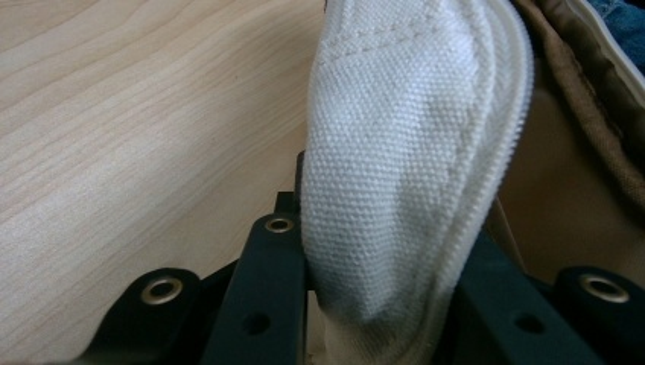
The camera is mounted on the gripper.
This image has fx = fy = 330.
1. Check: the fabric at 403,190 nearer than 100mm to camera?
Yes
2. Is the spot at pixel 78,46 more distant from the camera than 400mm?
No
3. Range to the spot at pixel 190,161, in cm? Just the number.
14.5
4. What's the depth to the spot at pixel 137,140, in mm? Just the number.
139
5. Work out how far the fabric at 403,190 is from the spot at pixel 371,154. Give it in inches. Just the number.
0.4
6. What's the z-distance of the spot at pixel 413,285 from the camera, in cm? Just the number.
6.7
